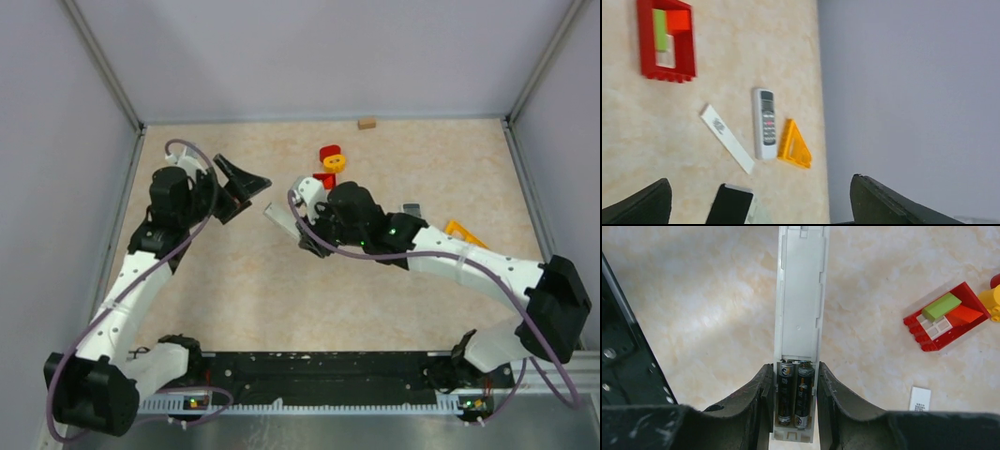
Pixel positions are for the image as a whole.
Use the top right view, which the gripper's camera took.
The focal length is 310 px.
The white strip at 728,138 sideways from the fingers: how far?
6.2 centimetres to the left.

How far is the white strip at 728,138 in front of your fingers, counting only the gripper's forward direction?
25.1 centimetres.

